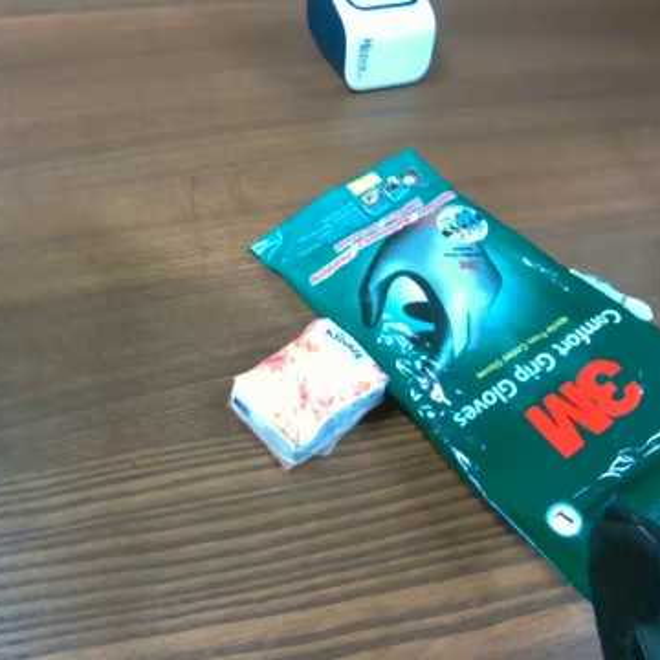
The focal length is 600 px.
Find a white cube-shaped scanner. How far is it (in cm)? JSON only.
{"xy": [374, 33], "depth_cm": 50.4}
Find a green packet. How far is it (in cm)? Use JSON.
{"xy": [569, 406], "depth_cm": 29.7}
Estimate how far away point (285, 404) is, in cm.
30.9
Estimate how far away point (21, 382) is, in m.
0.338
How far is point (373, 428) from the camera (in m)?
0.334
